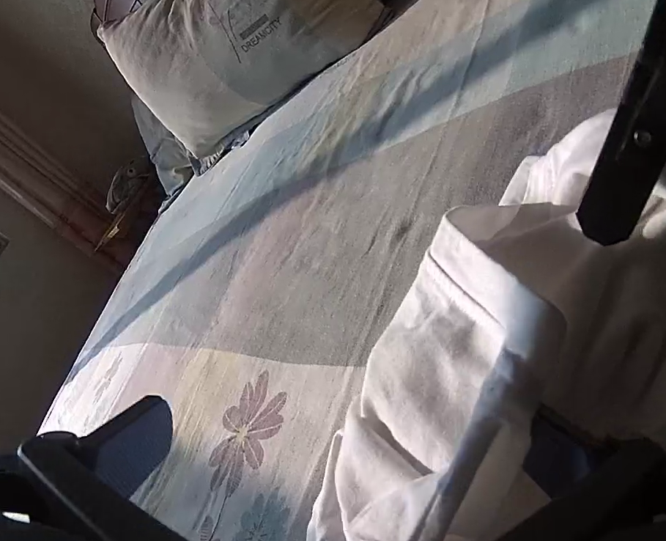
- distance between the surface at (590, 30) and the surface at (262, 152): 66 centimetres
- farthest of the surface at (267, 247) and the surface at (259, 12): The surface at (259, 12)
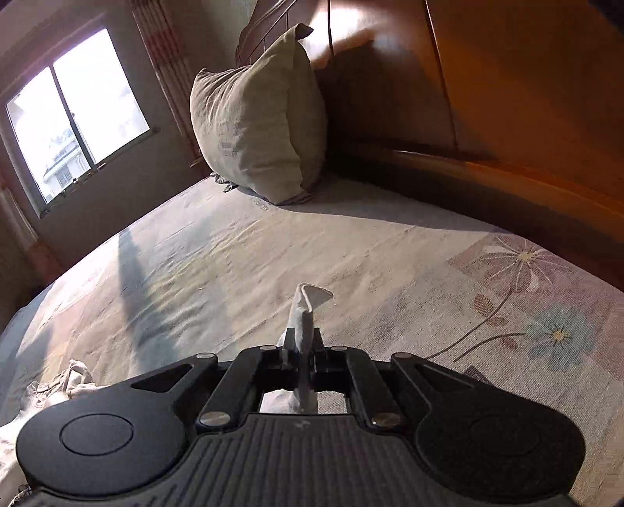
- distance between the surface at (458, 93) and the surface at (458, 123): 4 centimetres
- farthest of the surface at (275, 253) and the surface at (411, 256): The surface at (275, 253)
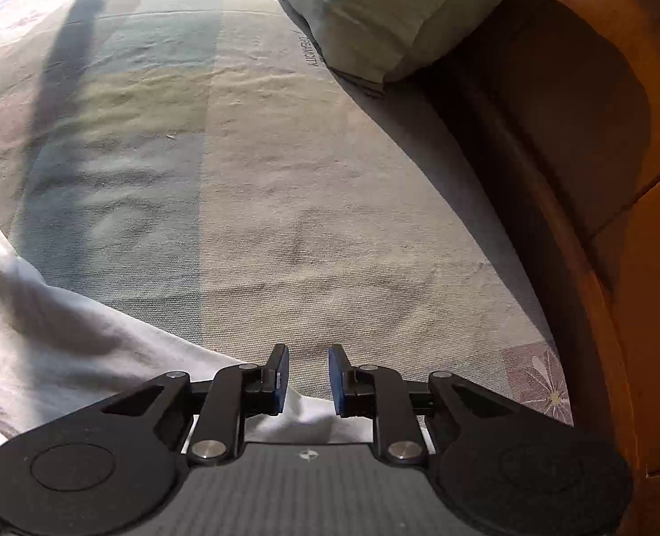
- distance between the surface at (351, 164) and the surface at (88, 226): 23 centimetres
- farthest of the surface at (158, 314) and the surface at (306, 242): The surface at (306, 242)
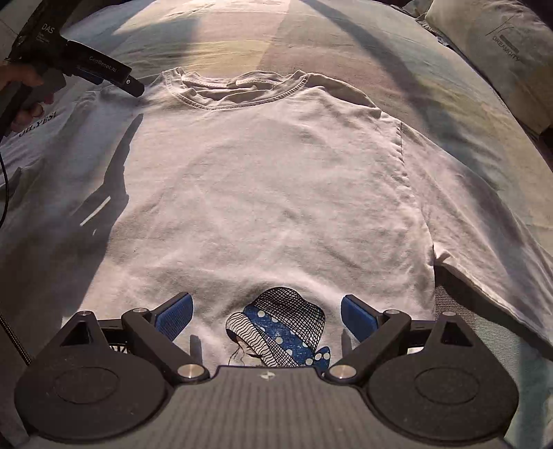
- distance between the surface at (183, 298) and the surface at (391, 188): 19 centimetres
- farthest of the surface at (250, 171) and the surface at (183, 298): The surface at (250, 171)
